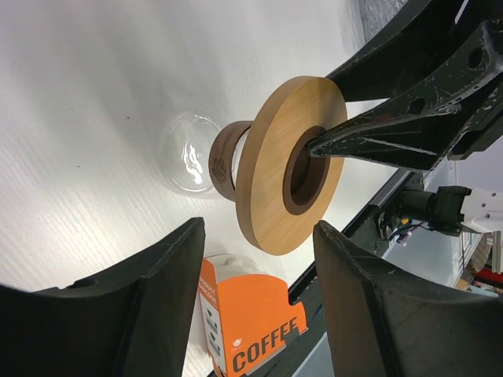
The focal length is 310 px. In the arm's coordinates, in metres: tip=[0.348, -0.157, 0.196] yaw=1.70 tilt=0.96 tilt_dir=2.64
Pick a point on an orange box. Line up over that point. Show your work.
Orange box: at (252, 322)
Where the gripper would land: (135, 188)
Offset right in the picture ≈ 0.103 m
Offset up in the picture ≈ -0.156 m
Picture right, in the arm's axes = (cos(yaw), sin(yaw)) = (cos(1.70), sin(1.70)) = (-0.129, 0.992)
Picture up, in the arm's axes = (-sin(yaw), cos(yaw)) = (-0.992, -0.129)
Move = offset right × picture right + offset up × picture up = 0.103 × (-0.129, 0.992) + (-0.156) × (-0.992, -0.129) = (0.141, 0.122) m
Goal = tip + move = (0.348, -0.157) + (0.141, 0.122) = (0.489, -0.035) m
Distance to move = √(0.141² + 0.122²) = 0.186 m
Already lined up (within 0.02 m)? 0.186 ≥ 0.02, so no
